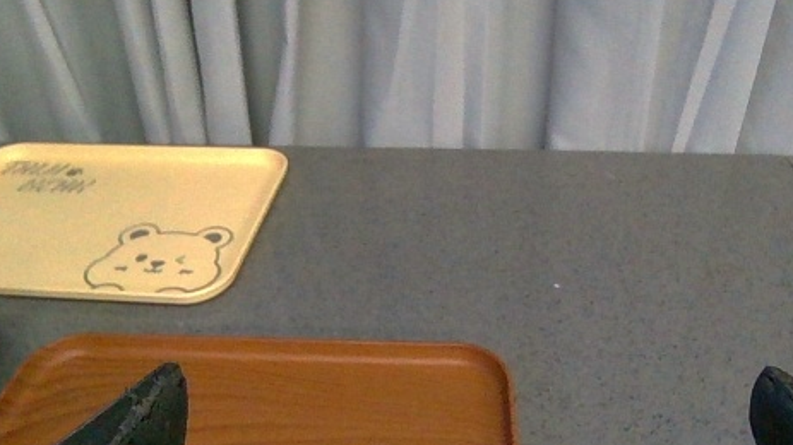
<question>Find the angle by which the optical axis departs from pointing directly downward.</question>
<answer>~58°.</answer>
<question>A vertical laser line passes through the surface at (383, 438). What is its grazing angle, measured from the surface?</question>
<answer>~90°.</answer>
